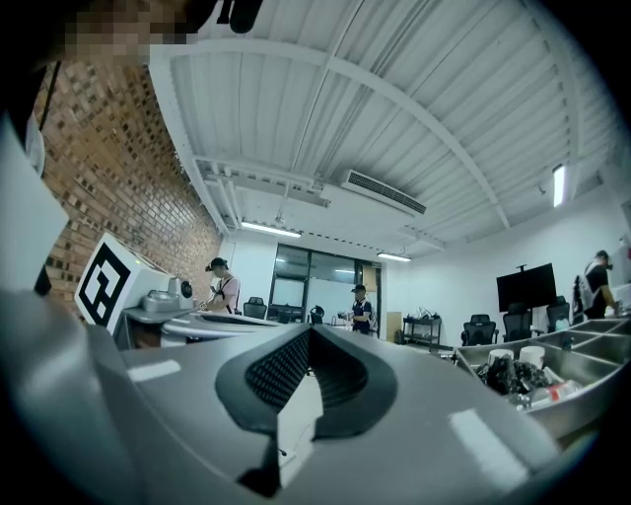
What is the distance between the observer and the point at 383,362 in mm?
59
